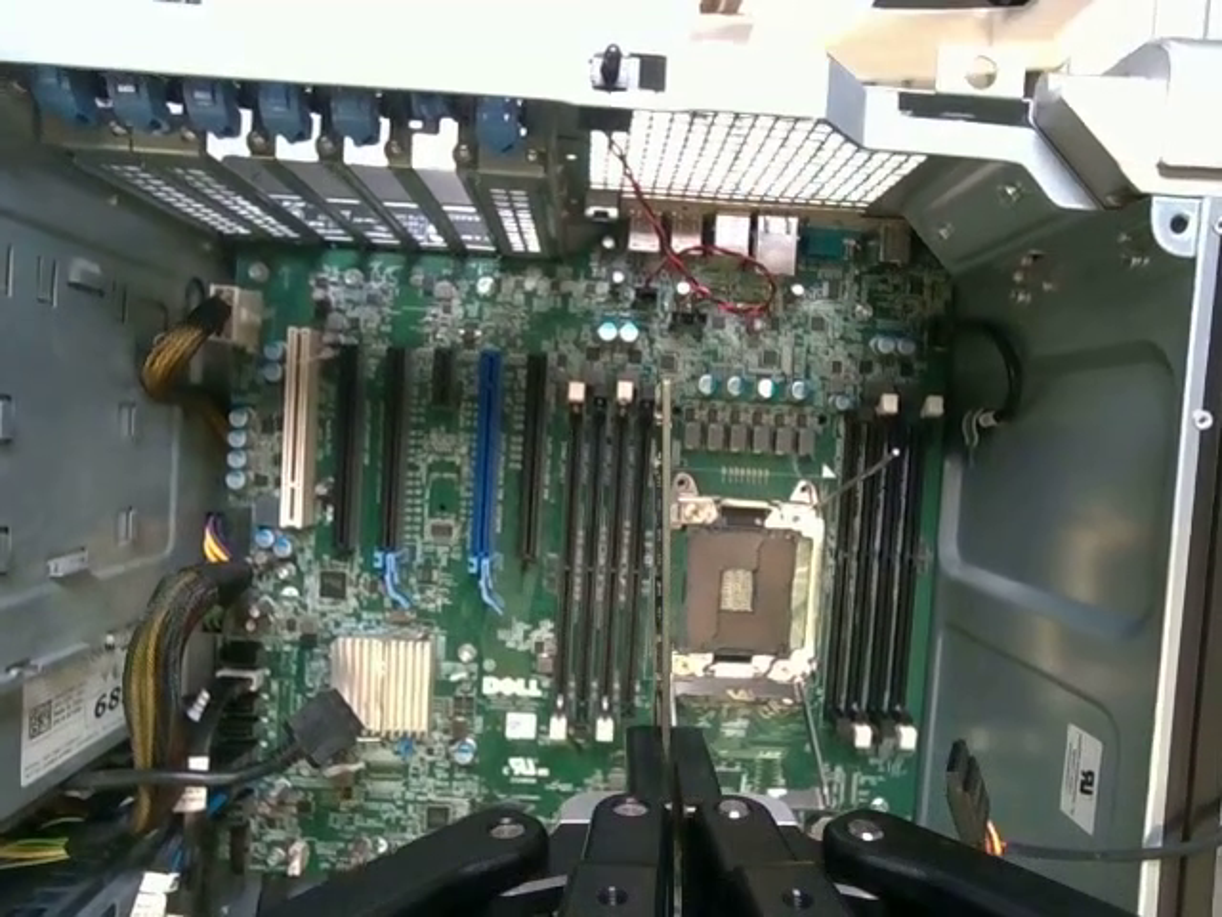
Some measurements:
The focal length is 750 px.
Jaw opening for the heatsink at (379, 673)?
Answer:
43 mm
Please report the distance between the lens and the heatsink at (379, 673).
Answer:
335 mm
